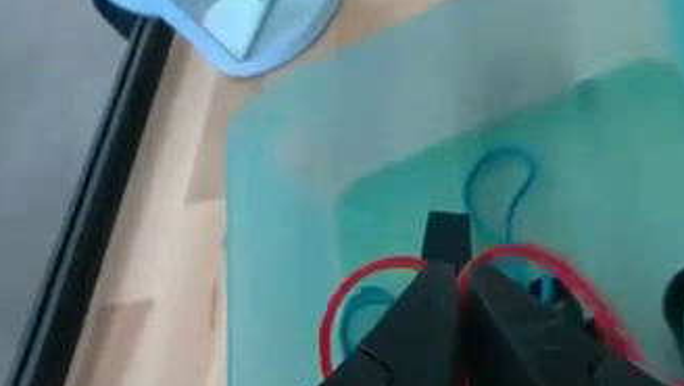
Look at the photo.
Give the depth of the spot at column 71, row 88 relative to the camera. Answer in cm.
235.9 centimeters, roughly.
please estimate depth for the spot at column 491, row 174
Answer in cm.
28.8 centimeters from the camera.
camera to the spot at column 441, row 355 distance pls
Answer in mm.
The camera is 73 millimeters from the spot at column 441, row 355.
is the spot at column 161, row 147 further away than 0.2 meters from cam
yes
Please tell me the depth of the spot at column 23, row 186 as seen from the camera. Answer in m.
Approximately 2.214 meters.
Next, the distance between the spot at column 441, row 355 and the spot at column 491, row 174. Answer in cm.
The distance is about 22.3 centimeters.
